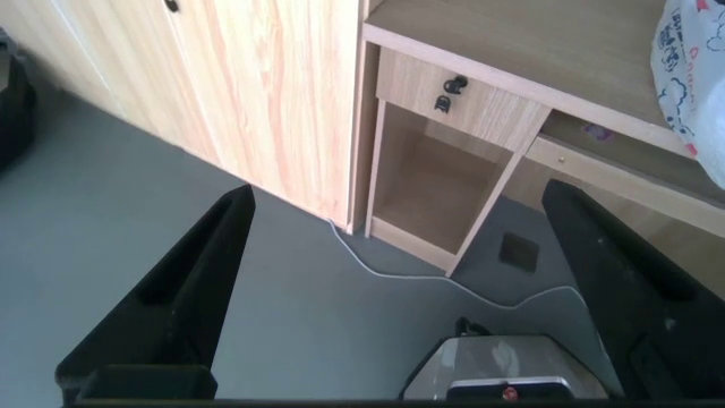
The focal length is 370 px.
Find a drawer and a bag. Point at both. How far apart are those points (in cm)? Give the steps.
Drawer: at (489, 113), depth ≈ 58.6 cm
Bag: at (688, 47), depth ≈ 44.1 cm
Difference in the image plane ≈ 19.4 cm
Depth difference = 58.6 − 44.1 = 14.5 cm
Distance = √(difference in the image plane² + depth difference²) = √(19.4² + 14.5²) = 24.2 cm
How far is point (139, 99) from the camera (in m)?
1.091
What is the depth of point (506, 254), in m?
1.109
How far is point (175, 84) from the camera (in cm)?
93.1
